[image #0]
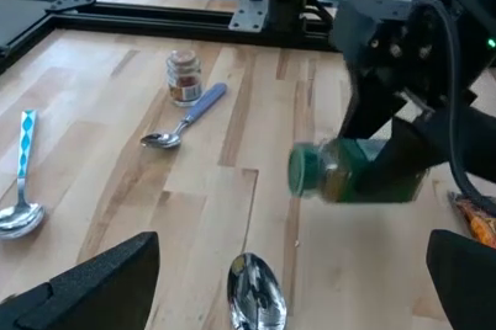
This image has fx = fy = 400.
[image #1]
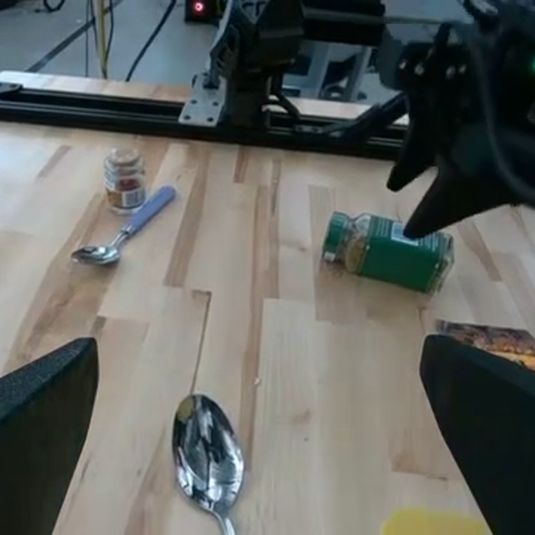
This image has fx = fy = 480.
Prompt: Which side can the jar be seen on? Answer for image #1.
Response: left

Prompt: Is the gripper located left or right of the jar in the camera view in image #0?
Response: left

